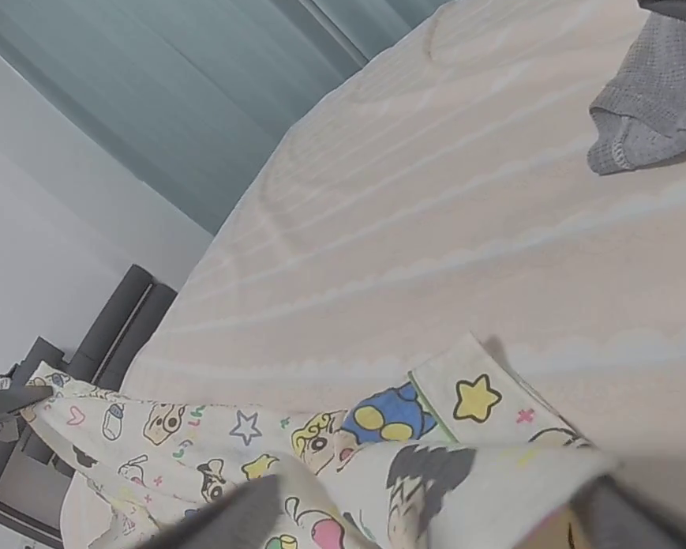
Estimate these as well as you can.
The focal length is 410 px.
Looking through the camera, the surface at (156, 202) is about 248.8 cm away.
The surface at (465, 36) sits 60.2 cm from the camera.
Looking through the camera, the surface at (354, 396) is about 25.7 cm away.
